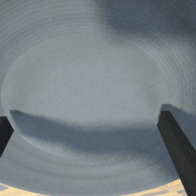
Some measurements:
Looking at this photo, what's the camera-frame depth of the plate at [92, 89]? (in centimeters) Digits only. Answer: 10.4
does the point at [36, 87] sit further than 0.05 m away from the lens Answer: Yes
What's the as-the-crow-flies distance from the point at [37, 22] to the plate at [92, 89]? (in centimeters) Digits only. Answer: 5.0
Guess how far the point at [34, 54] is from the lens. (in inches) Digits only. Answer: 3.5
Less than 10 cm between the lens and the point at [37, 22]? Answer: Yes
